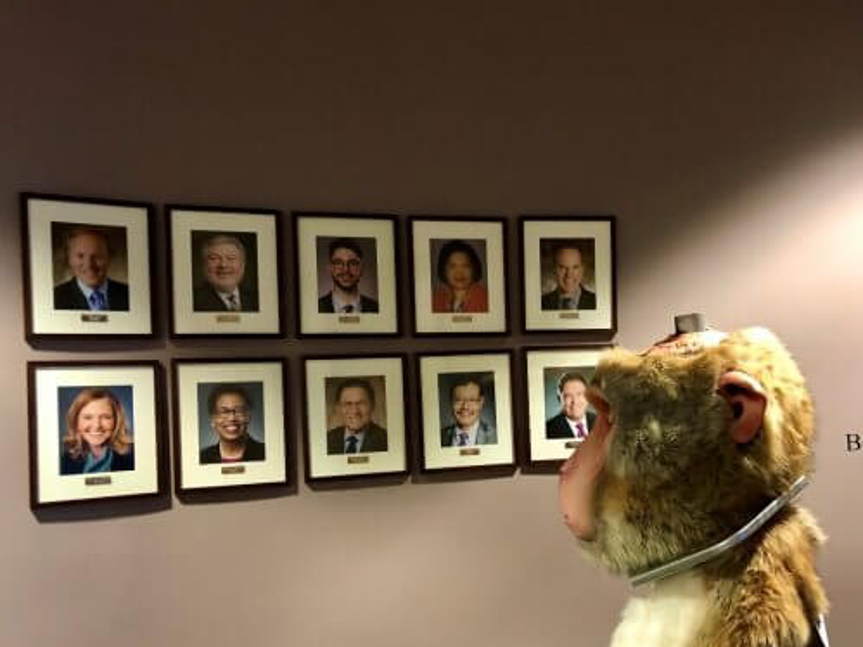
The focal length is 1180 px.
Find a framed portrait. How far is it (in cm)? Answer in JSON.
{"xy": [95, 431], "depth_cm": 349.9}
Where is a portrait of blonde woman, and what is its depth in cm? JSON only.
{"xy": [97, 435], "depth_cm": 350.0}
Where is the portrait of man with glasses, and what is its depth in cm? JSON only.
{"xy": [232, 422], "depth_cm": 365.3}
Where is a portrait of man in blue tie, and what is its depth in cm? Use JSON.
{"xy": [89, 269], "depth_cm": 350.0}
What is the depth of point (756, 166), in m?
4.09
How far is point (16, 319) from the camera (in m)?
3.44
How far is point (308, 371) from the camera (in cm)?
373.7
